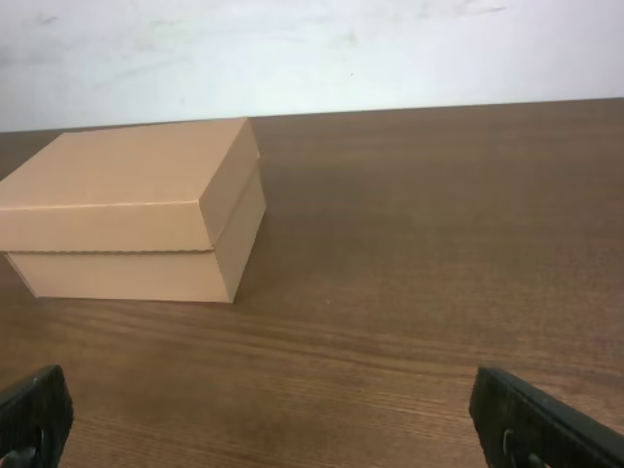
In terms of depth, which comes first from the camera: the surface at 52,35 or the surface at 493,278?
surface at 493,278
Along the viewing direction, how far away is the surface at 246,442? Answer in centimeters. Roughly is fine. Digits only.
25
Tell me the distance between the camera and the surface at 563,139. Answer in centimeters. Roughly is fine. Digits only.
48
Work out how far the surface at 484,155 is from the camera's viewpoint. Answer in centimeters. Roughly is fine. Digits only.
47
